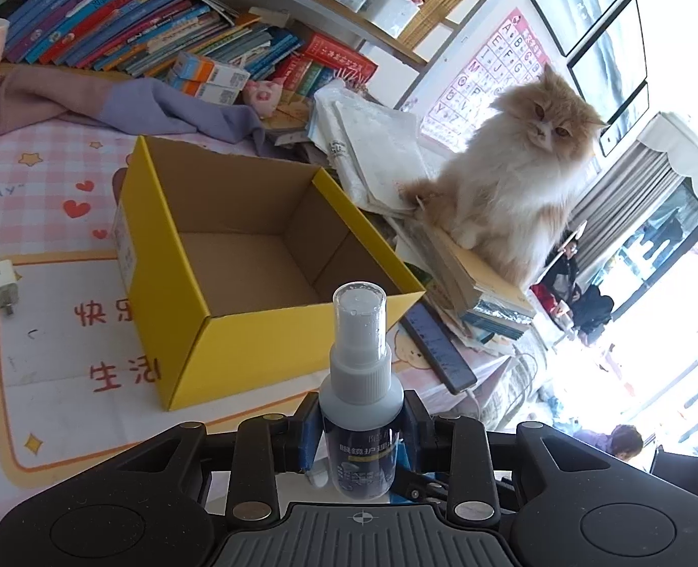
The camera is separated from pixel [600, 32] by 129 cm.
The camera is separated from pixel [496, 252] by 62 cm.
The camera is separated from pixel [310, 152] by 68 cm.
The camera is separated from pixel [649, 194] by 275 cm.
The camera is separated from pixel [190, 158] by 34 cm.
